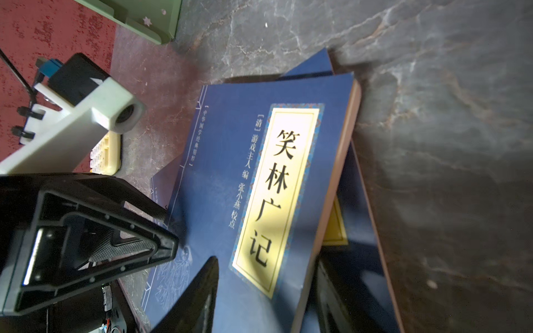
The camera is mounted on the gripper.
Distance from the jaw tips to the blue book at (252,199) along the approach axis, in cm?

Around 2.8 cm.

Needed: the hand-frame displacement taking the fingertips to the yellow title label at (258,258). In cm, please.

Left: 0.3 cm, up: 0.0 cm and forward: 0.6 cm.

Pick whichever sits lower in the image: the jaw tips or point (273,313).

Point (273,313).

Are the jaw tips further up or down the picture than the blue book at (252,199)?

Down.

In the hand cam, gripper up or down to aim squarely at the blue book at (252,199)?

Up.

